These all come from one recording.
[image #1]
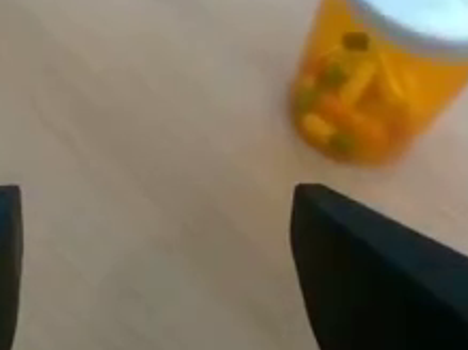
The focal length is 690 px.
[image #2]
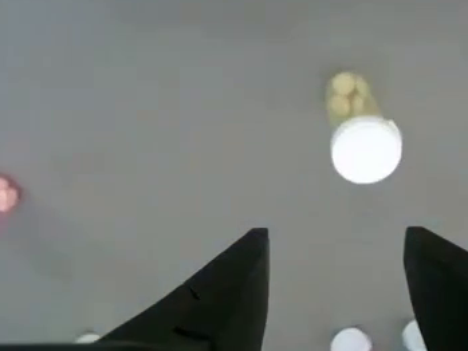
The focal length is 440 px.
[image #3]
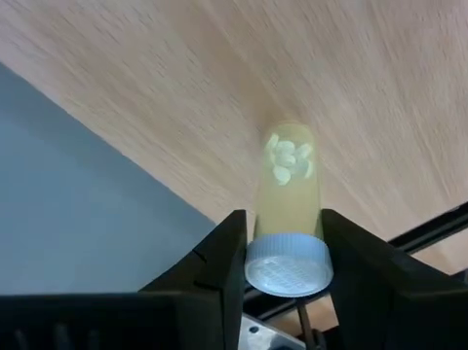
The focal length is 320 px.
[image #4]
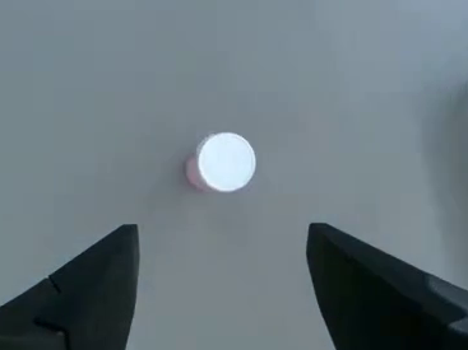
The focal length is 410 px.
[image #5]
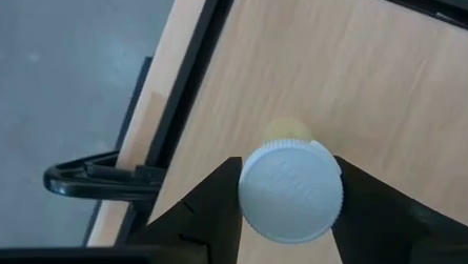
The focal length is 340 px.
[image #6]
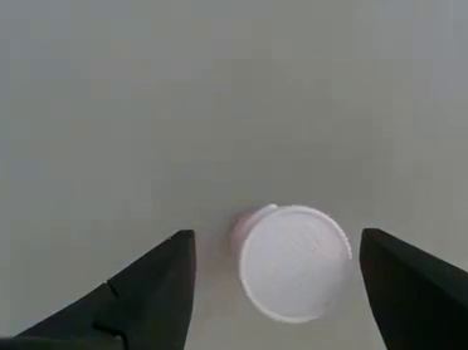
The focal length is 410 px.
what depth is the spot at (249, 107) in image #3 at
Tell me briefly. Somewhere near 12.6 centimetres.
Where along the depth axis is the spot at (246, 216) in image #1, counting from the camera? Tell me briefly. I'd estimate 19.3 centimetres.
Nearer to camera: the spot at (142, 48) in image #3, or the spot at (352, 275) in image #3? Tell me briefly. The spot at (352, 275) in image #3, I think.
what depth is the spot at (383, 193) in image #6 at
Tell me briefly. The depth is 15.6 centimetres.
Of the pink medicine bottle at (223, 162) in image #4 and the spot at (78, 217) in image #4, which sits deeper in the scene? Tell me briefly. The spot at (78, 217) in image #4 is the farther one.
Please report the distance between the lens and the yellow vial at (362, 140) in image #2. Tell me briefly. Close to 15.3 centimetres.
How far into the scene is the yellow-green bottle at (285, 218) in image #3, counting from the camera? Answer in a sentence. The camera is 9.5 centimetres from the yellow-green bottle at (285, 218) in image #3.
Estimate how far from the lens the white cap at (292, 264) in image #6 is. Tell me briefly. I'd estimate 9.0 centimetres.
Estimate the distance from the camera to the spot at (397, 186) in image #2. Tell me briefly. I'd say 22.8 centimetres.
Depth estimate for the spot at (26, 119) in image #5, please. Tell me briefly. Approximately 124.1 centimetres.
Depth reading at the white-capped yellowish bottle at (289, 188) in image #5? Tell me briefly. Approximately 8.6 centimetres.
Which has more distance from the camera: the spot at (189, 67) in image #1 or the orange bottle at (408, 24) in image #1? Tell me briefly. The spot at (189, 67) in image #1 sits farther back.
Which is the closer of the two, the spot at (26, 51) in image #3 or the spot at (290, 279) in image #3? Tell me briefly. the spot at (290, 279) in image #3
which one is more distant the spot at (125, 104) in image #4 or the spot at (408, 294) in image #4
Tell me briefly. The spot at (125, 104) in image #4, by depth.
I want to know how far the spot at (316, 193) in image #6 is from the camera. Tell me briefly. 15.4 centimetres, roughly.
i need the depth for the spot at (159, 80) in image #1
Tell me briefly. It's about 20.6 centimetres away.
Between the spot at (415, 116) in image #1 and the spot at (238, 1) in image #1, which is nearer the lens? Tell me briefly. That's the spot at (415, 116) in image #1.
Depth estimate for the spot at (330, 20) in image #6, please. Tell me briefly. Looks like 16.0 centimetres.
